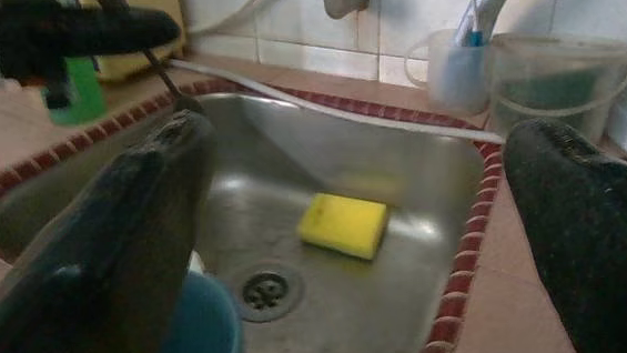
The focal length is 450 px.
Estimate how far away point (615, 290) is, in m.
0.063
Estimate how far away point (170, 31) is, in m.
0.330
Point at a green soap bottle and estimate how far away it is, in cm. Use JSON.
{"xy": [86, 107], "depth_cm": 50.9}
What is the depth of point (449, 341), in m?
0.253
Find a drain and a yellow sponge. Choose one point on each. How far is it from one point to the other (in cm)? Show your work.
Drain: pixel (269, 289), depth ≈ 50.2 cm
Yellow sponge: pixel (347, 225), depth ≈ 53.8 cm
Difference in the image plane ≈ 11.0 cm
Depth difference = 53.8 − 50.2 = 3.6 cm
Total distance = √(difference in the image plane² + depth difference²) = √(11.0² + 3.6²) = 11.6 cm
